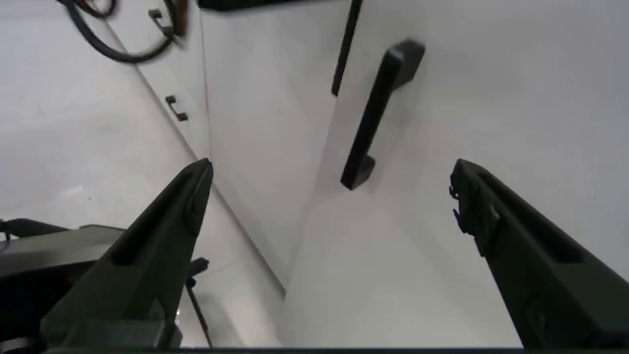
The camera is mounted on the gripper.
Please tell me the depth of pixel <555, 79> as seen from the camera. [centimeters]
Maybe 15.6 cm.
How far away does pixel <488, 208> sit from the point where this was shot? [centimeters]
9.5 cm or so.
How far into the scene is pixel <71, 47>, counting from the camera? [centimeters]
Close to 131.1 cm.
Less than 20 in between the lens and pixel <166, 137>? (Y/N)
N
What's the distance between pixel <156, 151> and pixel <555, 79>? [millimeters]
I'd say 1019 mm.
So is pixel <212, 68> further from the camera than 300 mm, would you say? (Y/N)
Y
